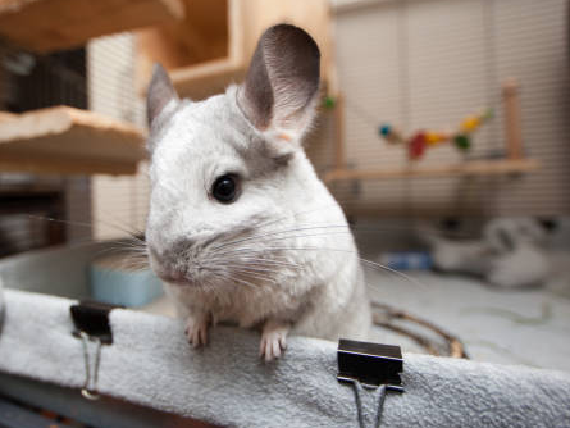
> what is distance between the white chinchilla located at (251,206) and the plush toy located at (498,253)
53.4 cm
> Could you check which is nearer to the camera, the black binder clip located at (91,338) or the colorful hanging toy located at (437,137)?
The black binder clip
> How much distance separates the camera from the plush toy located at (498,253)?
58.1 cm
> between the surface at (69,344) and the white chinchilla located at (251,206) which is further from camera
The surface at (69,344)
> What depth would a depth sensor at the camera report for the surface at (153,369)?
24.9 cm
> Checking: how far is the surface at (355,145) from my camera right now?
81.4 cm
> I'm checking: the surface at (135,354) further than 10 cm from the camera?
Yep
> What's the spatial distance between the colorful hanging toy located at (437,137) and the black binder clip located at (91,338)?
52.7 cm
